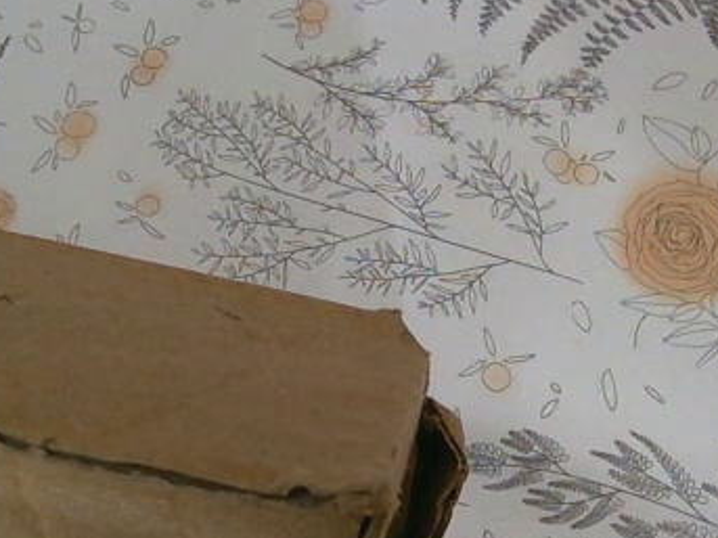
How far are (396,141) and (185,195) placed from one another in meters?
0.08

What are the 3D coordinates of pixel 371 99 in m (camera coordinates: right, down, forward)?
(0.004, -0.060, 0.292)

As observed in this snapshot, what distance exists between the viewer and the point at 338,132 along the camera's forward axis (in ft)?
0.95

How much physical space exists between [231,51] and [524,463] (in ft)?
0.58

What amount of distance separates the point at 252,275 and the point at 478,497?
102 millimetres

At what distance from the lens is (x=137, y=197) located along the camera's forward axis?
0.938ft

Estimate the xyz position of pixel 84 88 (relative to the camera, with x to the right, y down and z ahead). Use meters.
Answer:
(-0.101, -0.066, 0.301)

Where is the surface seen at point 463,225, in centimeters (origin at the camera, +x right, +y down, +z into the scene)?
(3.5, -1.5, 27.4)

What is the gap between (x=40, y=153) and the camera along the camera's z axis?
0.964ft

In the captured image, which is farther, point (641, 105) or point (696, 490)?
point (641, 105)

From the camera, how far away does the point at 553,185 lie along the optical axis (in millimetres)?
277

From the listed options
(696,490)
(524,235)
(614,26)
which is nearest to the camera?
(696,490)

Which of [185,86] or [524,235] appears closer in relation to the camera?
[524,235]

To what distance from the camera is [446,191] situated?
27.9 centimetres

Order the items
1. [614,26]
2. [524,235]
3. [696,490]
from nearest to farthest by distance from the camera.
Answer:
[696,490], [524,235], [614,26]

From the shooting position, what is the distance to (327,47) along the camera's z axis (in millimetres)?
299

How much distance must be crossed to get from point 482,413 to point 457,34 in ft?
0.45

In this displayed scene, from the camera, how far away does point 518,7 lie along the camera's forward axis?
299 millimetres

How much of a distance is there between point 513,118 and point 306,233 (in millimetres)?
82

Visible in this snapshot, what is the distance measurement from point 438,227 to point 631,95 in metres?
0.08

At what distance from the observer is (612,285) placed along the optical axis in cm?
26.4

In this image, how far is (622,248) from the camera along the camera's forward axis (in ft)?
0.88

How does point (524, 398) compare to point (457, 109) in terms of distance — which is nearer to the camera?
point (524, 398)
